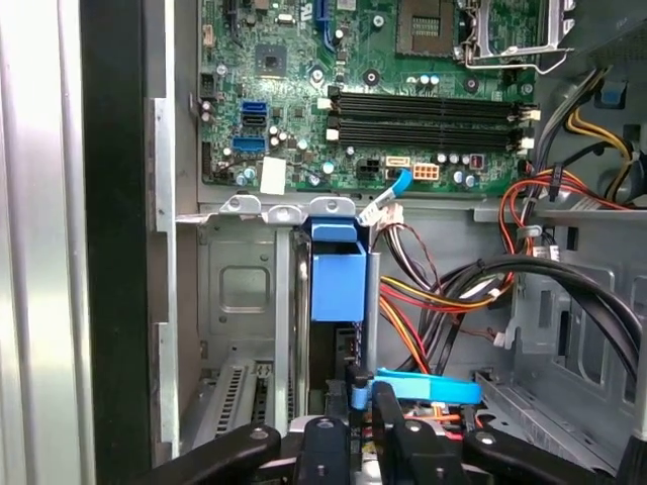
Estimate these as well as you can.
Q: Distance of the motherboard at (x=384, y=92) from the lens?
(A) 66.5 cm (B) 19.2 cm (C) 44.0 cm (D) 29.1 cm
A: (D)
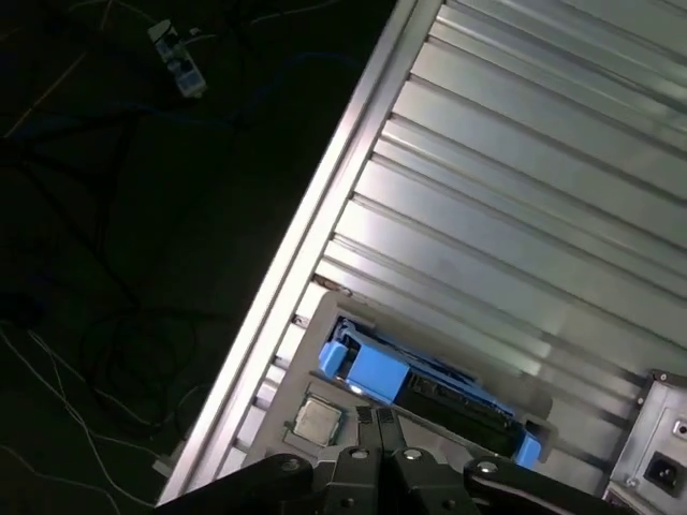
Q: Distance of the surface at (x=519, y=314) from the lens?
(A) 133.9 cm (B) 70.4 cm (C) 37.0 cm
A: (C)
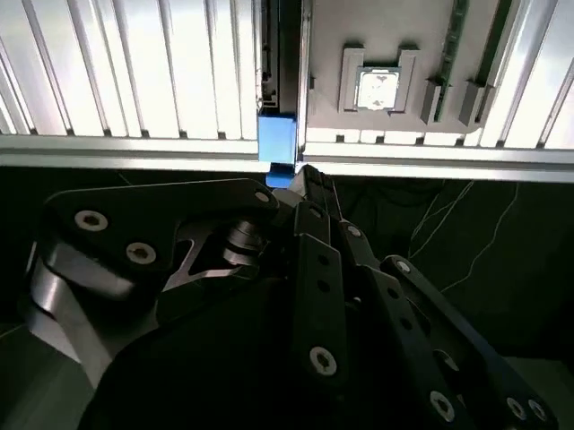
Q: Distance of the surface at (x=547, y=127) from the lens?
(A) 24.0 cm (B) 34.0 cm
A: (B)
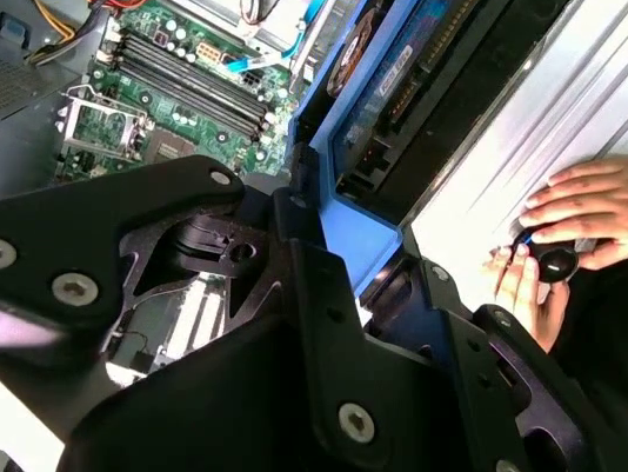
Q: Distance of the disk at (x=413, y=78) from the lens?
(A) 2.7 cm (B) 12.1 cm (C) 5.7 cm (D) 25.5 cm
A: (B)
